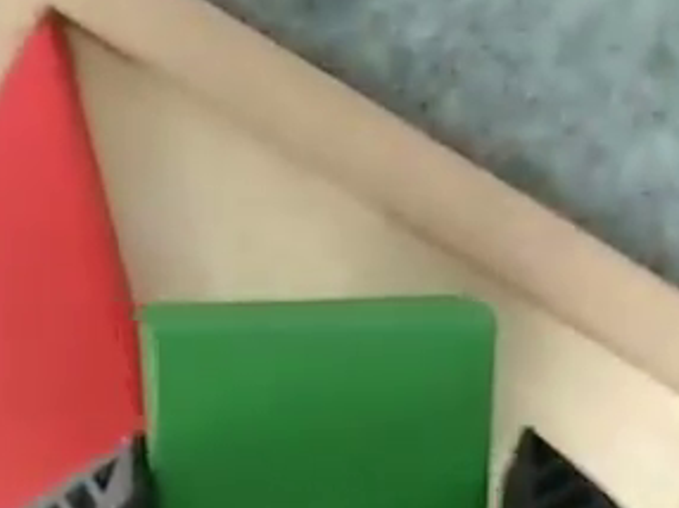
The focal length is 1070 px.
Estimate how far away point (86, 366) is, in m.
0.131
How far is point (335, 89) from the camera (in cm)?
12.7
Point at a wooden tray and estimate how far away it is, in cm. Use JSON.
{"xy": [257, 179], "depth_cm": 13.4}
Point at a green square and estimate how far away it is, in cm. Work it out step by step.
Pixel: (321, 428)
Endpoints: (152, 472), (486, 463)
Size in the image = √((486 - 152)² + (472 - 463)²) = 334 px
Physical size ≈ 3.7 cm
Depth = focal length · physical size / size in the image = 1070 · 3.7 / 334 = 11.9 cm
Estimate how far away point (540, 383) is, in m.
0.133
